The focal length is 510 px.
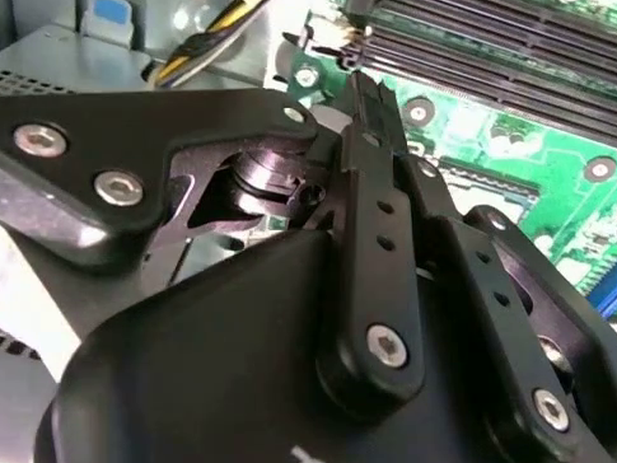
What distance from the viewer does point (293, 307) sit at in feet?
0.252

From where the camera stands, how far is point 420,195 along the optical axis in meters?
0.122

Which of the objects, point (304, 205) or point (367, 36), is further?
point (367, 36)

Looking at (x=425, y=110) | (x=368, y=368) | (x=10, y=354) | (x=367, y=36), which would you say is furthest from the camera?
(x=425, y=110)

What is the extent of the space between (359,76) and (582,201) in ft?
0.357

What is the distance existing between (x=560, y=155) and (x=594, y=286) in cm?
7.6

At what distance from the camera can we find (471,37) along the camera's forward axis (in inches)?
6.29

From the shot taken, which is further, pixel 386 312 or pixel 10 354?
pixel 10 354

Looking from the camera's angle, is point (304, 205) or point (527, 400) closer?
point (527, 400)

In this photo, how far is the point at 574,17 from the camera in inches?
6.00

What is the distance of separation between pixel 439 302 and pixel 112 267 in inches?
2.29

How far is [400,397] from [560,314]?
6.1 cm

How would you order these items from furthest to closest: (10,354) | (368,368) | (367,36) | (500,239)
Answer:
(367,36), (500,239), (10,354), (368,368)

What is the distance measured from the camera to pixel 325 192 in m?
0.124

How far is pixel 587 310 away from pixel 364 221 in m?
0.058

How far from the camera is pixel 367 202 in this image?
0.098 m

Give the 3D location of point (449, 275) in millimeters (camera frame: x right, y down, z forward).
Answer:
(28, 9, 99)

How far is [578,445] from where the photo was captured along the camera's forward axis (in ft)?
0.229

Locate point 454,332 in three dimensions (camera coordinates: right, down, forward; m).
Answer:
(0.026, 0.018, 0.090)

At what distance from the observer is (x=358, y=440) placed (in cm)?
6.3

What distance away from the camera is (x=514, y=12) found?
0.152 m

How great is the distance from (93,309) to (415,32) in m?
0.139

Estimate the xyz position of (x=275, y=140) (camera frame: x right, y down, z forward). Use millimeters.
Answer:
(-7, -20, 110)
